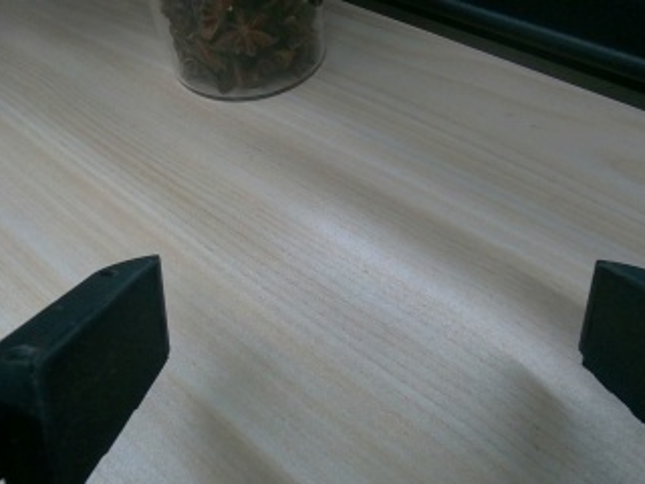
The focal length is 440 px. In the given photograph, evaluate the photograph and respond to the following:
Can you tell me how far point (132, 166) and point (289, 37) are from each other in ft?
0.24

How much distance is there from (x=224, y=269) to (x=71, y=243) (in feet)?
0.17

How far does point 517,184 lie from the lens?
0.454 ft

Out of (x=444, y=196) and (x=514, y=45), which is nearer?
(x=444, y=196)

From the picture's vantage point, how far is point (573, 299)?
115mm

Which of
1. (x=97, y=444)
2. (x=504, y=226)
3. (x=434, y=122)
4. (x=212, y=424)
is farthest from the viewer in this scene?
(x=434, y=122)

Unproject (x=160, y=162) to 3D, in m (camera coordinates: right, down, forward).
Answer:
(-0.056, -0.028, 0.153)

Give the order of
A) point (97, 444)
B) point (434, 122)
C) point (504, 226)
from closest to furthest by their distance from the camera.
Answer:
point (97, 444) → point (504, 226) → point (434, 122)

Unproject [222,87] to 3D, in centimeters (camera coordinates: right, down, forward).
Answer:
(-3.8, -5.8, 16.6)

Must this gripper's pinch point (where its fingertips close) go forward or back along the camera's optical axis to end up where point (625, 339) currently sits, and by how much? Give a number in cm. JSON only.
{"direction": "back", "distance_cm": 3.5}

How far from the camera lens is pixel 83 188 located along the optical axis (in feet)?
0.49

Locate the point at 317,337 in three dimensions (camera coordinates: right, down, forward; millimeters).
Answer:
(-1, 25, 113)

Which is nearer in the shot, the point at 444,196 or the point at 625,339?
the point at 625,339

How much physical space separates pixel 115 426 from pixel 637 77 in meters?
0.19

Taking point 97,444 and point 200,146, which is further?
point 200,146

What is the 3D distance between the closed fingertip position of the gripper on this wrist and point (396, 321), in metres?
0.02

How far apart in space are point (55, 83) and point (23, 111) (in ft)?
0.06

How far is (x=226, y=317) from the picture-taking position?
11.8 centimetres

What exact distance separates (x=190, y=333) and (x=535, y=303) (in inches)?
3.61

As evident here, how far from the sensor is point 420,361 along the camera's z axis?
10.8cm

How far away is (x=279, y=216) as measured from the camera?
0.448ft

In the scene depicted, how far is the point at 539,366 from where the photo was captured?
0.11 m

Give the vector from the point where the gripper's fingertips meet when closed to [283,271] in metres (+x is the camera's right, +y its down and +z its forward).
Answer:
(-0.023, 0.002, 0.013)

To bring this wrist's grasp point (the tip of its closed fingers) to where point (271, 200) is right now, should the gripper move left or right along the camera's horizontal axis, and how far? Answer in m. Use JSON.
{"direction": "left", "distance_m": 0.028}

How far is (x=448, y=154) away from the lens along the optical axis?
0.15m

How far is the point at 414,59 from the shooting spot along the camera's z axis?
0.18 meters
